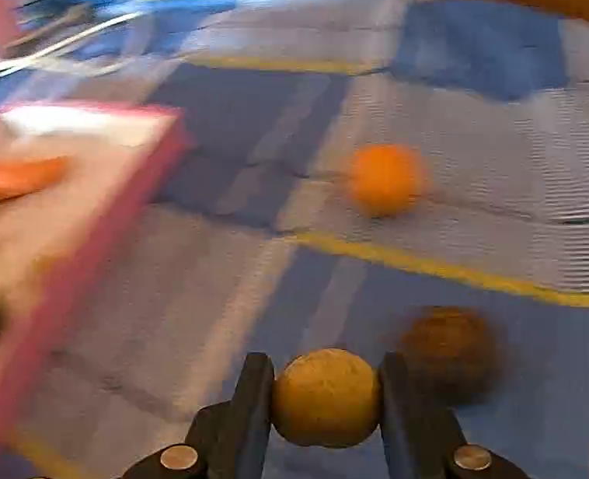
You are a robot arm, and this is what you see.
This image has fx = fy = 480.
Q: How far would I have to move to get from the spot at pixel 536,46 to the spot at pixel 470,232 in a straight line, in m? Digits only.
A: 0.195
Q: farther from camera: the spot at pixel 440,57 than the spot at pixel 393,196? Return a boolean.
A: True
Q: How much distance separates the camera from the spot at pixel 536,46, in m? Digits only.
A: 0.314
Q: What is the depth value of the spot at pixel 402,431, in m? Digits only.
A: 0.086
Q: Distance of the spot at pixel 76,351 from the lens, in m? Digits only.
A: 0.209
